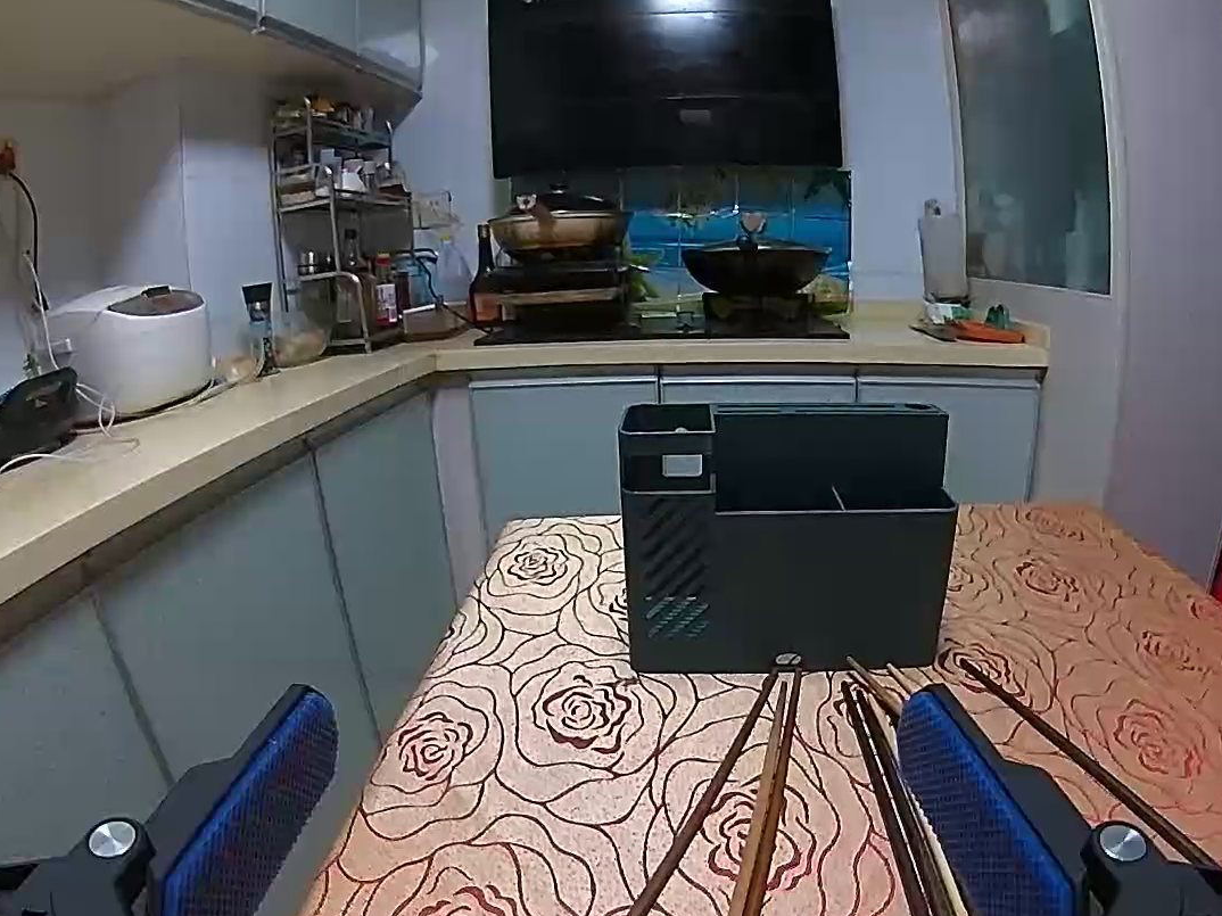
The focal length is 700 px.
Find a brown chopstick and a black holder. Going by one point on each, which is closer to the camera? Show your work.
Brown chopstick: at (704, 806), depth ≈ 33.0 cm
Black holder: at (781, 528), depth ≈ 41.3 cm
Depths: 33.0 < 41.3
Closer to the camera: brown chopstick
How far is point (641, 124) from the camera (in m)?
1.511
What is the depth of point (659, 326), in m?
1.405
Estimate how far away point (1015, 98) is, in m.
1.121
